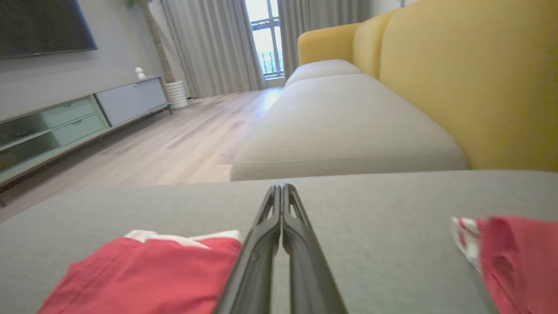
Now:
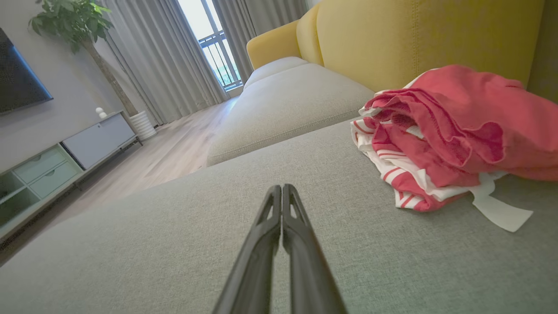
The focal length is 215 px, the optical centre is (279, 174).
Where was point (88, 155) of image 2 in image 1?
[117, 113]
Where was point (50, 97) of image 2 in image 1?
[95, 47]
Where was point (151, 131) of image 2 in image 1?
[184, 102]
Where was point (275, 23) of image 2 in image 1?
[333, 20]
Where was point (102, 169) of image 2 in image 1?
[128, 129]
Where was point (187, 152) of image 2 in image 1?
[212, 134]
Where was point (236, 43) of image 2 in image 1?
[287, 33]
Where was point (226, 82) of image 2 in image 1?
[268, 70]
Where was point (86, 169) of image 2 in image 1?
[112, 126]
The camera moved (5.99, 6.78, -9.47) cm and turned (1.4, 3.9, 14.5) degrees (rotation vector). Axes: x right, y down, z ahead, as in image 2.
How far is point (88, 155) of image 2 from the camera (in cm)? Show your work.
Same point in image 1: (117, 113)
Lens distortion: too large to triangulate
Estimated depth ≈ 204.8 cm
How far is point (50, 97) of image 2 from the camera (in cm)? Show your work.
Same point in image 1: (95, 47)
Lens distortion: too large to triangulate
Estimated depth ≈ 206.5 cm
